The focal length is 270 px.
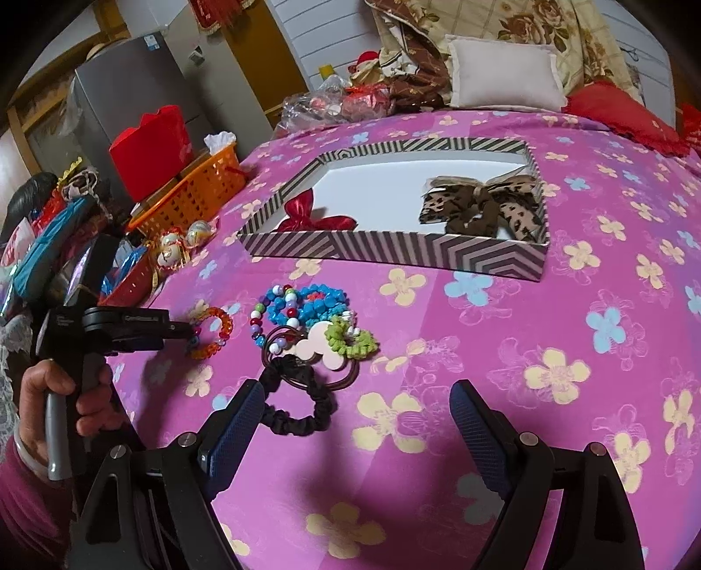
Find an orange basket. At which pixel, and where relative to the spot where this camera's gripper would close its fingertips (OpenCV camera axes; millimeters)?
[197,193], offset (-344, -297, 357)

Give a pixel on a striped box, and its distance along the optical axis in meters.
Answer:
(394, 252), 0.219 meters

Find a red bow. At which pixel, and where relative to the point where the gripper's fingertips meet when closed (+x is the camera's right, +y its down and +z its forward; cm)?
(307, 215), offset (-5.5, -15.0, 17.4)

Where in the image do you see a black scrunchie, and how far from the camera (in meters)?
(298, 408), 0.178 meters

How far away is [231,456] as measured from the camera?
75 mm

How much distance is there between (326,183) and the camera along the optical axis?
40.0cm

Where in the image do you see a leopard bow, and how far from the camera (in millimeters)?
[482, 206], 210 millimeters

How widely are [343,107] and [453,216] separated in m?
0.853

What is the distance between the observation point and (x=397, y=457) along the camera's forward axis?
0.451 ft

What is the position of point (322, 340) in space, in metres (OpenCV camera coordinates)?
(-0.021, 0.020, 0.189)

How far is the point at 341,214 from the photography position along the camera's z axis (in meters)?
0.317

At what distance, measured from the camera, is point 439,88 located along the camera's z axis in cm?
63.6

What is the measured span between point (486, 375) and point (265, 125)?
1690 millimetres

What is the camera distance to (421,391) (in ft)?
0.519

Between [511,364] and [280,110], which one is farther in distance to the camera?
[280,110]

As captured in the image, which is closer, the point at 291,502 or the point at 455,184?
the point at 291,502

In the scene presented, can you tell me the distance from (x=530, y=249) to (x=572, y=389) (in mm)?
96

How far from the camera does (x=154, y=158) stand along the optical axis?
386mm

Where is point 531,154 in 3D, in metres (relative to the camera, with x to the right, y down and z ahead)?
(0.205, -0.181, 0.221)

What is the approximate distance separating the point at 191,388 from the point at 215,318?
8.7 cm

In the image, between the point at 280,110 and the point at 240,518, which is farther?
the point at 280,110

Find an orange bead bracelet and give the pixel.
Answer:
(213, 327)

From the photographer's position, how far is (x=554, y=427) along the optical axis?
112mm
